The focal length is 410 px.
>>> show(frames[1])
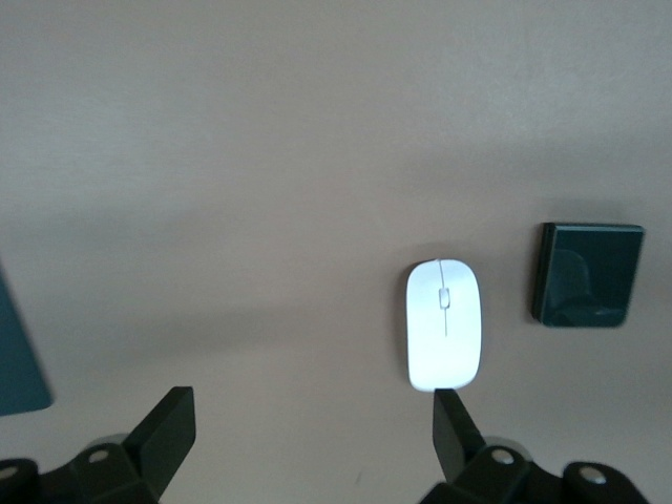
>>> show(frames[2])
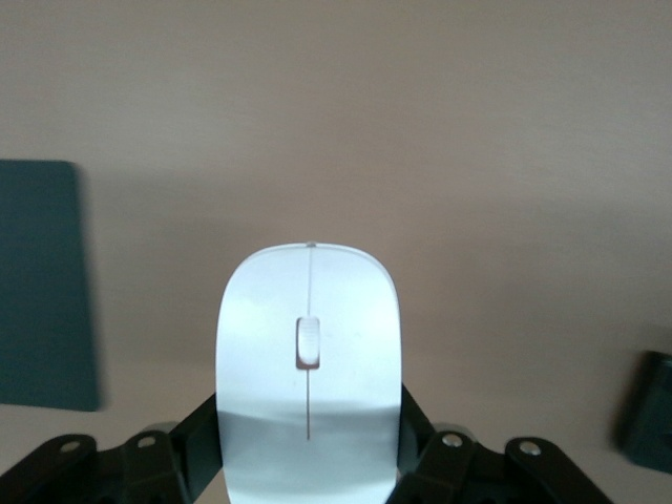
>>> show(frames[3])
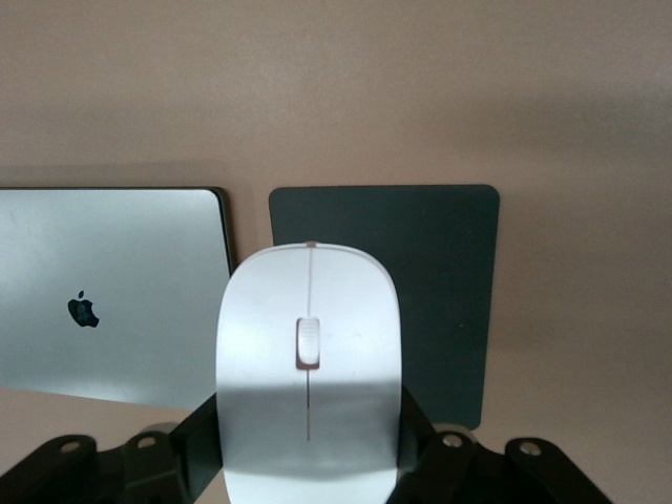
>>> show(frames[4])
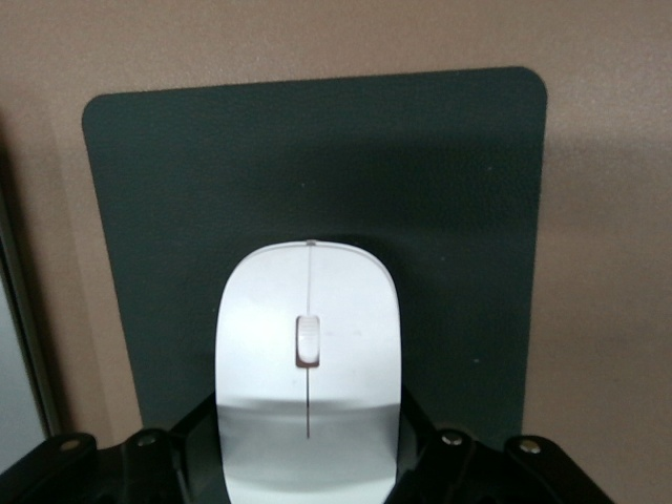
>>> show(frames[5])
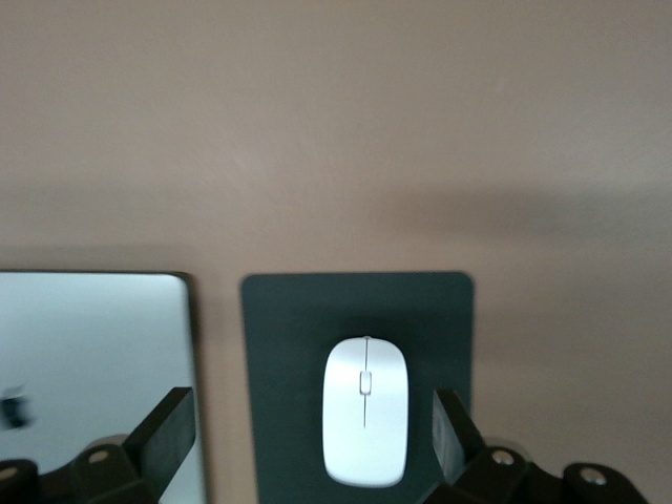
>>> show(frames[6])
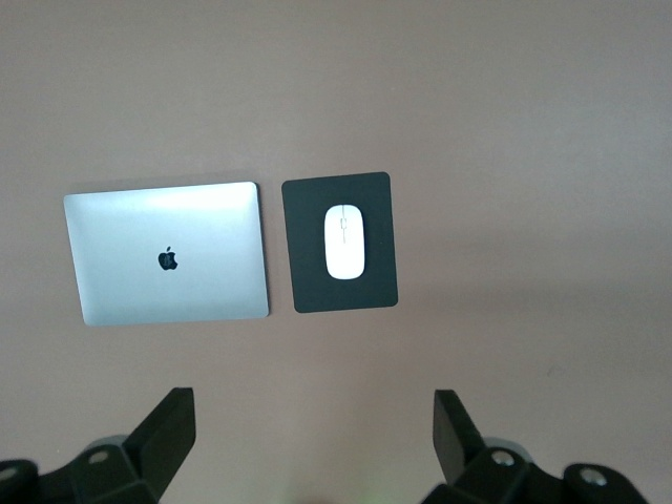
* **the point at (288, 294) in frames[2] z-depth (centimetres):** 12.0
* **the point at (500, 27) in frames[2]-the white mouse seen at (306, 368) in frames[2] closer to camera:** white mouse seen at (306, 368) in frames[2]
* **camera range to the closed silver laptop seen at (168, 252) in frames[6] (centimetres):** 62.9
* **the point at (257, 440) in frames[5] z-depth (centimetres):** 30.4
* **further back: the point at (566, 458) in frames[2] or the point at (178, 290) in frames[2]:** point at (178, 290) in frames[2]
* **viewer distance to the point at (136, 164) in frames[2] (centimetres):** 29.6
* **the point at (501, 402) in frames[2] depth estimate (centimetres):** 30.7
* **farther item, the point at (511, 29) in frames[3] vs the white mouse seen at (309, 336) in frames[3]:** point at (511, 29) in frames[3]
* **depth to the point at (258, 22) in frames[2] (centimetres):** 26.9
